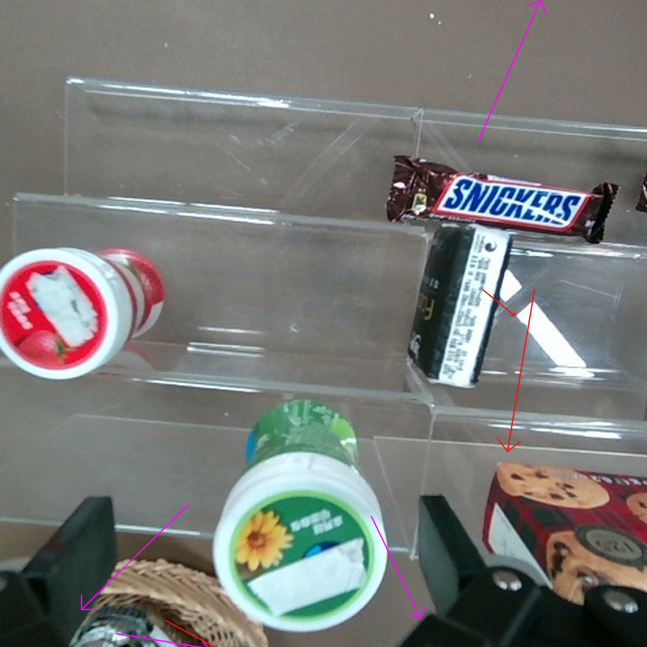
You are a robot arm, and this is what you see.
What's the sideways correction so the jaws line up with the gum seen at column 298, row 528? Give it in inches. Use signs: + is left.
-0.3
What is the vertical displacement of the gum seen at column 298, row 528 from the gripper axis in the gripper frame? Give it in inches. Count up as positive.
-0.4
